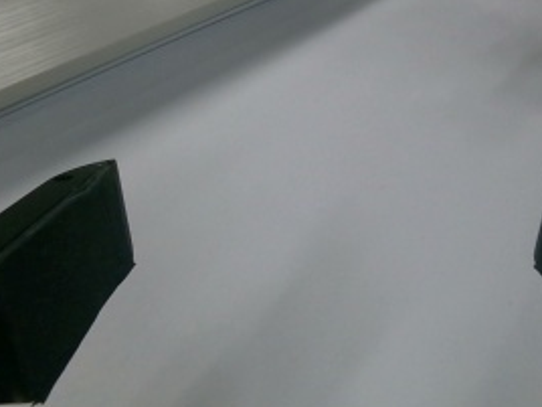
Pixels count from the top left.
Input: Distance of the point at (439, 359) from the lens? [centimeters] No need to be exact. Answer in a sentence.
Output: Seen from the camera, the point at (439, 359) lies at a depth of 16 centimeters.
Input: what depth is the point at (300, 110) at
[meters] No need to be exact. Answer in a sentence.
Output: In camera coordinates, the point at (300, 110) has a depth of 0.24 meters.
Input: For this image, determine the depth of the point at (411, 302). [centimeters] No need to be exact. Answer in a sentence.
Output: Measured from the camera, the point at (411, 302) is 17 centimeters away.
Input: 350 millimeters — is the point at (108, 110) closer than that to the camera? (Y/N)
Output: Y
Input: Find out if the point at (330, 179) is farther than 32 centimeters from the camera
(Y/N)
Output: N
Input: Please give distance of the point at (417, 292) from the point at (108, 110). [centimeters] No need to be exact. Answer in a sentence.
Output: The point at (417, 292) and the point at (108, 110) are 17 centimeters apart.
